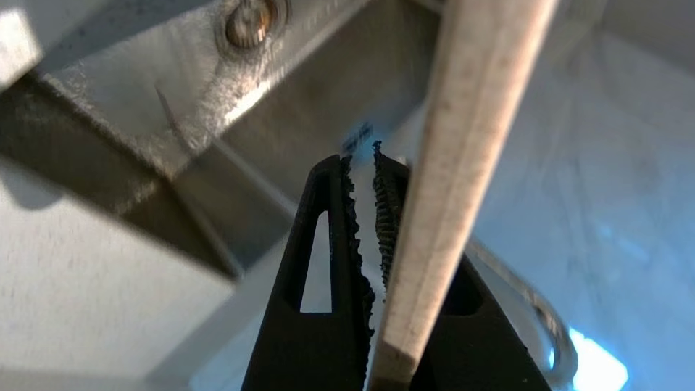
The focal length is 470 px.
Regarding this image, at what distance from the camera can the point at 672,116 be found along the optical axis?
2.259ft

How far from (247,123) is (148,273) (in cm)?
31.2

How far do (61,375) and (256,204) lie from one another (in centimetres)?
30.4

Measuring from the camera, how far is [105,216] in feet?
1.192

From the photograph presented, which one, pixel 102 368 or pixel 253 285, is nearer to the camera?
pixel 102 368

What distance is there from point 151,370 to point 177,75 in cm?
37.3

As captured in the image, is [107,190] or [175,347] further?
[175,347]

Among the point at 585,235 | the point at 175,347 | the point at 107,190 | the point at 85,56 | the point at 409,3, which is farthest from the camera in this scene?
the point at 409,3

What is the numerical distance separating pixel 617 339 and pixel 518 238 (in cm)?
16.5

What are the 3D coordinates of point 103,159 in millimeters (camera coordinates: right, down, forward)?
(-262, -39, 480)

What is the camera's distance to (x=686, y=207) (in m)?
0.636

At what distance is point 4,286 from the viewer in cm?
32.9

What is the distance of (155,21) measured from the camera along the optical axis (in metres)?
0.520

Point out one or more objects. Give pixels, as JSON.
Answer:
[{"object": "board", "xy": [469, 127]}]

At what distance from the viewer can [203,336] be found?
0.601m

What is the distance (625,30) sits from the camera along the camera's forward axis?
73.7 cm

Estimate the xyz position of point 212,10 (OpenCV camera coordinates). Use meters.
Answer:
(-0.170, -0.231, 0.567)

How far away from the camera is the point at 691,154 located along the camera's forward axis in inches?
26.08
